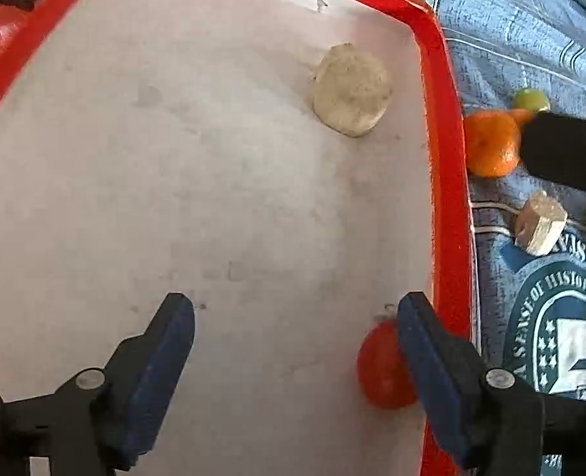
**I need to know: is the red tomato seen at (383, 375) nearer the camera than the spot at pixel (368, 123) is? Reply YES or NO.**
YES.

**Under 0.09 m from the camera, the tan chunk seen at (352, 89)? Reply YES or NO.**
NO.

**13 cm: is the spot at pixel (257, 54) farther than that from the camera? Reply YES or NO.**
YES.

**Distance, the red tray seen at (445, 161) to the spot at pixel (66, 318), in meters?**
About 0.170 m.

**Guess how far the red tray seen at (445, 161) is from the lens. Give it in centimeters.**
About 17.3 cm.

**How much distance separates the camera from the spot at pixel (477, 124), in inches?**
About 7.1 in.

